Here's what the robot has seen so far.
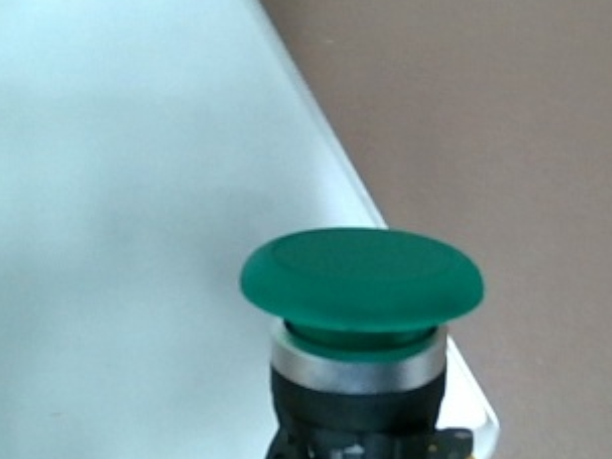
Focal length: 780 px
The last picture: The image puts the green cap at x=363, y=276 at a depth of 123 mm.
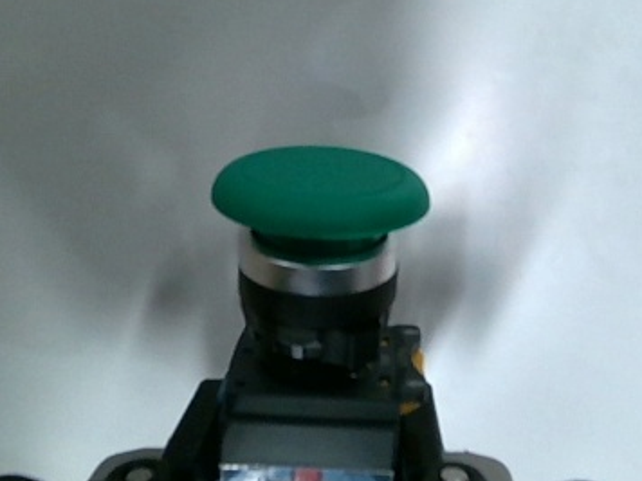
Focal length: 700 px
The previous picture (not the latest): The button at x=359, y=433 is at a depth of 121 mm.
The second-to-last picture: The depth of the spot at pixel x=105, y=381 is 299 mm.
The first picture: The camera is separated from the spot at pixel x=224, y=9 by 313 mm.
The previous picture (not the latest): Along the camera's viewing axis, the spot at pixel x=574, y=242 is 344 mm out.
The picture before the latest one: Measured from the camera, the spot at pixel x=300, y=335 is 127 mm away.
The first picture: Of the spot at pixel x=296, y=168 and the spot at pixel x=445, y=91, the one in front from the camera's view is the spot at pixel x=296, y=168.
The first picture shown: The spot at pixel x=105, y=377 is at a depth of 299 mm.
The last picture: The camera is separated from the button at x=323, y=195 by 122 mm.
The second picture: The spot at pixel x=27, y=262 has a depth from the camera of 206 mm.
